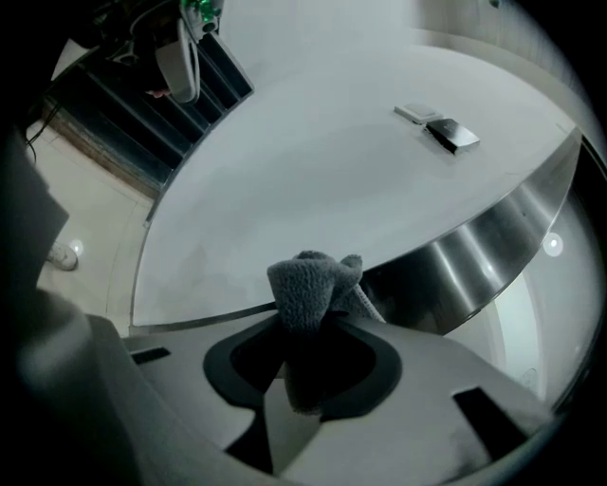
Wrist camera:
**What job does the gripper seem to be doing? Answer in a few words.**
Probably wiping down a surface.

**How far back from the lens is the spot at <289, 181>, in inches? No need to be exact.**
10 inches

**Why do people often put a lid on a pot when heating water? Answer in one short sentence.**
The lid keeps heat in, so the water boils sooner.

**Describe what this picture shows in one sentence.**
A wide-angle view from a gripper shows it holding a grey fuzzy cloth by a smooth white surface, with two small flat objects lying farther back.

**How far is the spot at <366, 134> away from the grey cloth located at <313, 289>, in inches? No need to be exact.**
12 inches

**What distance separates the grey cloth located at <313, 289> from the camera, in inches? No need to be exact.**
3 inches

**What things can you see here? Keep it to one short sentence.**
A gripper, a bunched cloth, a white surface with a shiny metal side, two small flat items and a dark slatted structure.

